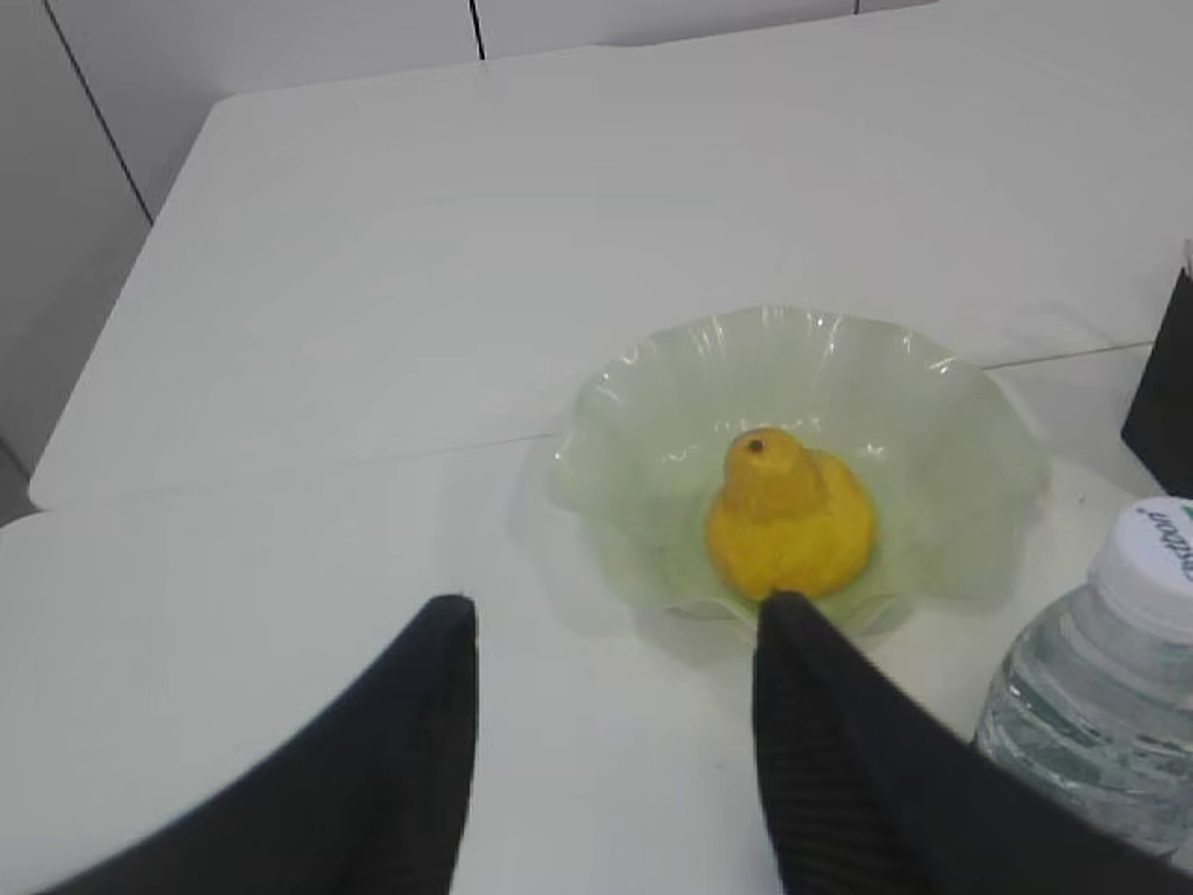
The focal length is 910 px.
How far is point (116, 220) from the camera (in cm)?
103.6
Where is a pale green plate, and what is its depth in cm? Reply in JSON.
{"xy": [951, 465], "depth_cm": 44.1}
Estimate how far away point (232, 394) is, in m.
0.59
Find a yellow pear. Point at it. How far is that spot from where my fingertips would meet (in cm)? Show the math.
Where the fingertips would meet: pixel (614, 659), depth ≈ 12.0 cm
Yellow pear: pixel (789, 526), depth ≈ 38.3 cm
Ahead = object depth − fingertip depth = 38.3 − 12.0 = 26.3 cm
Right of the fingertips ≈ 7.8 cm
Down from the fingertips ≈ 1.4 cm
Straight-line distance = √(ahead² + right² + down²) = √(26.3² + 7.8² + 1.4²) = 27.5 cm
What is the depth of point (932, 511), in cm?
44.1
